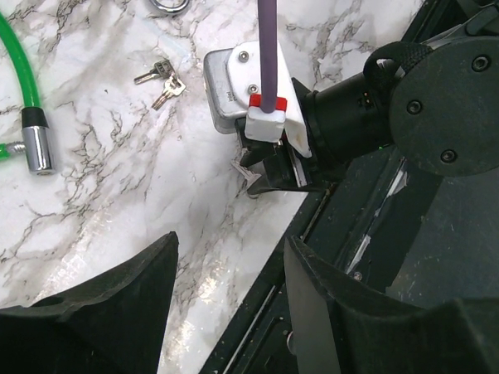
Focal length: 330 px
<question>How far should I advance the hand so its fingertips are level with the small metal key seen at <173, 86>? (in centimetres) A rough figure will do. Number only.</question>
<answer>22</answer>
<question>Lateral offset, tool tip to the small metal key seen at <173, 86>? (in centimetres) A rough figure will do. Number only. Count right as positive.</question>
<answer>-7</answer>
